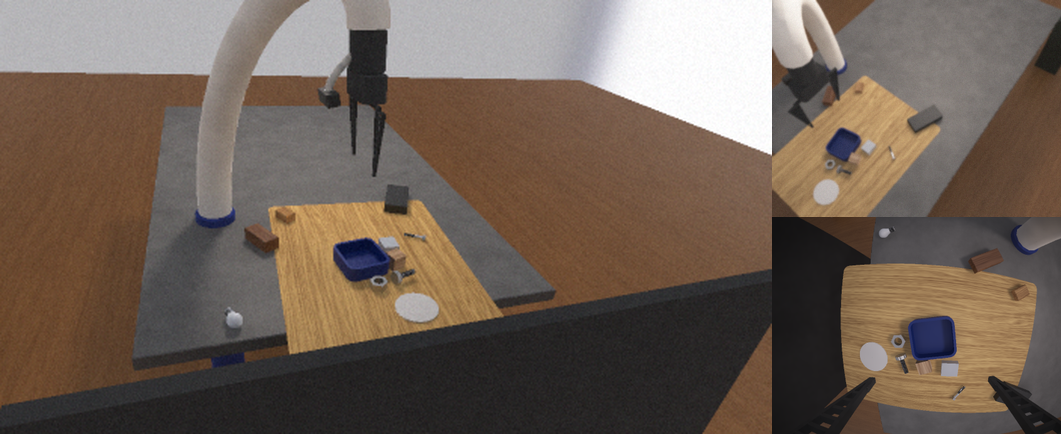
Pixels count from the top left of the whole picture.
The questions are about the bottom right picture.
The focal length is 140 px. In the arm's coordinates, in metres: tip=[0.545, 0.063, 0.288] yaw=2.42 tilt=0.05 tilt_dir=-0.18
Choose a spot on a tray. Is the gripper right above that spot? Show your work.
Tray: pixel (933, 338)
Going straight down, the gripper lands at: (935, 333)
Offset right in the image ≈ -0.005 m
Offset up in the image ≈ -0.012 m
Image right, in the arm's axes = (cos(yaw), sin(yaw)) = (cos(2.42), sin(2.42)) = (-0.751, 0.661)
Image up, in the arm's axes = (-sin(yaw), cos(yaw)) = (-0.661, -0.751)
Move = offset right × image right + offset up × image up = -0.005 × (-0.751, 0.661) + (-0.012) × (-0.661, -0.751) = (0.012, 0.006) m
Target = tip + move = (0.545, 0.063) + (0.012, 0.006) = (0.557, 0.069) m
Length of the move = √(0.012² + 0.006²) = 0.013 m
Lined up (within 0.02 m)? 0.013 < 0.02, so yes
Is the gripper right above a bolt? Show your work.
Bolt: pixel (903, 363)
Going straight down, the gripper lands at: (935, 333)
Offset right in the image ≈ -0.079 m
Offset up in the image ≈ -0.074 m
Image right, in the arm's axes = (cos(yaw), sin(yaw)) = (cos(2.42), sin(2.42)) = (-0.751, 0.661)
Image up, in the arm's axes = (-sin(yaw), cos(yaw)) = (-0.661, -0.751)
Move = offset right × image right + offset up × image up = -0.079 × (-0.751, 0.661) + (-0.074) × (-0.661, -0.751) = (0.108, 0.003) m
Target = tip + move = (0.545, 0.063) + (0.108, 0.003) = (0.653, 0.066) m
Length of the move = √(0.108² + 0.003²) = 0.108 m
Lined up (within 0.02 m)? 0.108 ≥ 0.02, so no
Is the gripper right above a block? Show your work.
Block: pixel (924, 366)
Going straight down, the gripper lands at: (935, 333)
Offset right in the image ≈ -0.025 m
Offset up in the image ≈ -0.077 m
Image right, in the arm's axes = (cos(yaw), sin(yaw)) = (cos(2.42), sin(2.42)) = (-0.751, 0.661)
Image up, in the arm's axes = (-sin(yaw), cos(yaw)) = (-0.661, -0.751)
Move = offset right × image right + offset up × image up = -0.025 × (-0.751, 0.661) + (-0.077) × (-0.661, -0.751) = (0.070, 0.041) m
Target = tip + move = (0.545, 0.063) + (0.070, 0.041) = (0.615, 0.104) m
Length of the move = √(0.070² + 0.041²) = 0.081 m
Lined up (within 0.02 m)? 0.081 ≥ 0.02, so no
